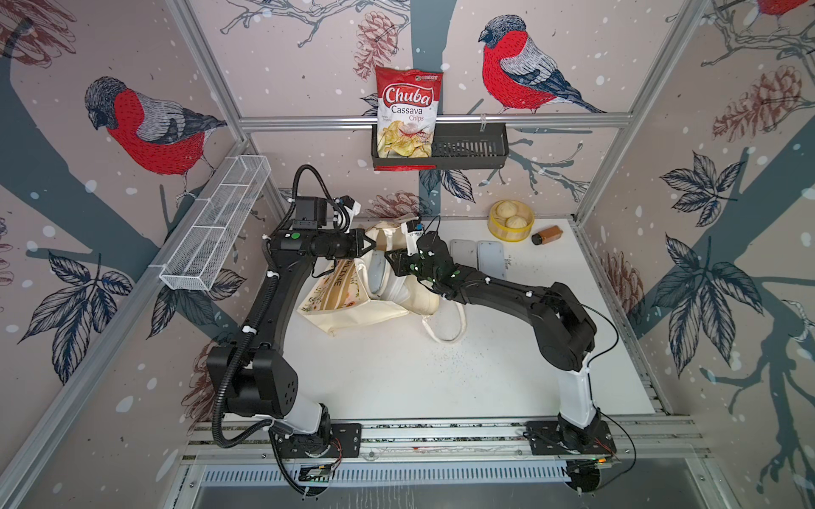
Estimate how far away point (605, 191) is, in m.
1.130
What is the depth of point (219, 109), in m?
0.891
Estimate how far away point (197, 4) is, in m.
0.738
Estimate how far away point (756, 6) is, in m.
0.605
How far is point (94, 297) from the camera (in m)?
0.548
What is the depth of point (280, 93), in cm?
90.4
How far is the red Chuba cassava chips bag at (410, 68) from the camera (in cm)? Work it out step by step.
Edge pixels: (376, 65), (443, 72)
Actual size ≈ 18.3 cm
Apparent size = √((443 - 376)² + (72 - 65)²) = 67 px
Focal length ≈ 310 px
Distance = focal length · actual size / apparent size = 310 · 18.3 / 67 = 84.7 cm
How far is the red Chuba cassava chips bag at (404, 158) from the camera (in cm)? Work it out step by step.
Edge pixels: (377, 157), (431, 158)
Actual size ≈ 15.7 cm
Apparent size = √((431 - 377)² + (158 - 157)²) = 54 px
Distance = focal length · actual size / apparent size = 310 · 15.7 / 54 = 90.1 cm
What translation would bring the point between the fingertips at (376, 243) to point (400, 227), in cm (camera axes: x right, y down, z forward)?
6.1, -4.2, 1.9
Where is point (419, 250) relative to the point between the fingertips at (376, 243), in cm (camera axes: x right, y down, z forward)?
11.0, 1.6, -9.3
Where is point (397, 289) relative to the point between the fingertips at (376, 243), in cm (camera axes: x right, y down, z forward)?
4.5, 13.6, 11.6
